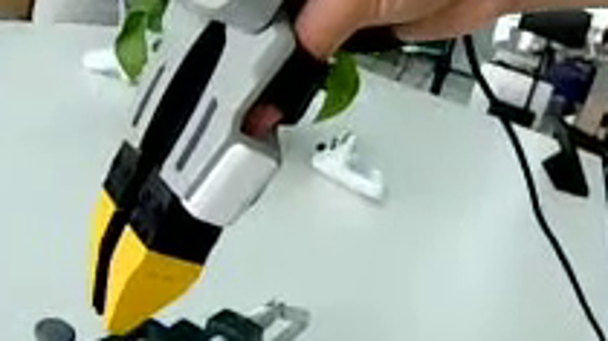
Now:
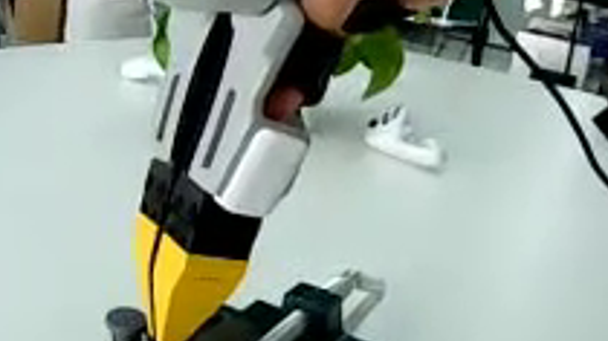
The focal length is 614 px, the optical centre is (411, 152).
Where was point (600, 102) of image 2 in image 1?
[552, 146]
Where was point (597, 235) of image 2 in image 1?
[528, 285]
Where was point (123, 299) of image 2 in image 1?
[53, 309]
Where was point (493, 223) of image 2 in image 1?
[426, 263]
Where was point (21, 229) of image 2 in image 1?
out of view
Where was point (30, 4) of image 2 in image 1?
out of view
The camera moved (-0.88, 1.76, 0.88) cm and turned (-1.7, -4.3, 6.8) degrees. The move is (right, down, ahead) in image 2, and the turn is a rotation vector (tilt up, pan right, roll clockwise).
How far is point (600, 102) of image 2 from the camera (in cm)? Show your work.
In image 1: (552, 146)
Lens distortion: too large to triangulate
Depth ≈ 148.9 cm
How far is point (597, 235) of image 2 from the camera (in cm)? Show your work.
In image 1: (528, 285)
Lens distortion: too large to triangulate
Depth ≈ 62.1 cm
